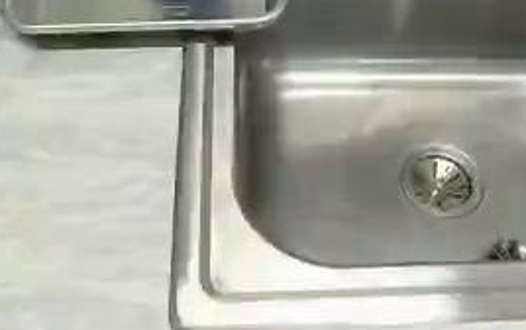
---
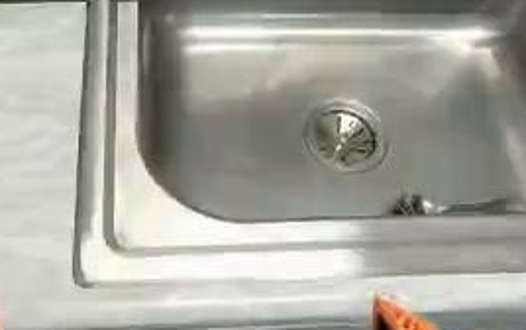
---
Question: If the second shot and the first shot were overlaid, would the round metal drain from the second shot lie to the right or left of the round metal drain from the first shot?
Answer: Left.

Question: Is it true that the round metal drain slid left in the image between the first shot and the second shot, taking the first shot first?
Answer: Yes.

